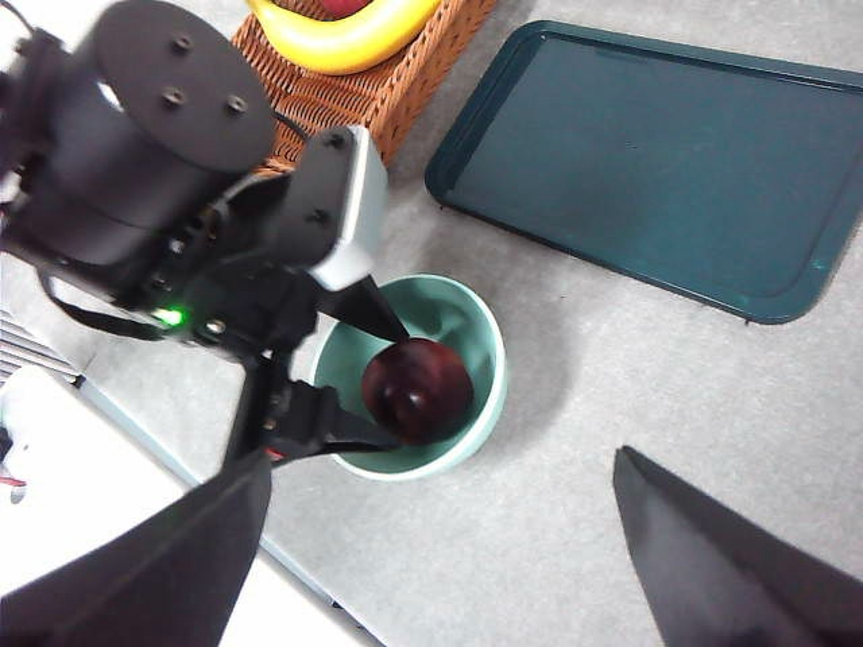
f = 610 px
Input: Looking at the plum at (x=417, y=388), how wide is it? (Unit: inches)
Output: Roughly 2.3 inches.
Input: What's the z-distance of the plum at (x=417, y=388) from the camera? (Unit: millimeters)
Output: Somewhere near 326 millimeters.
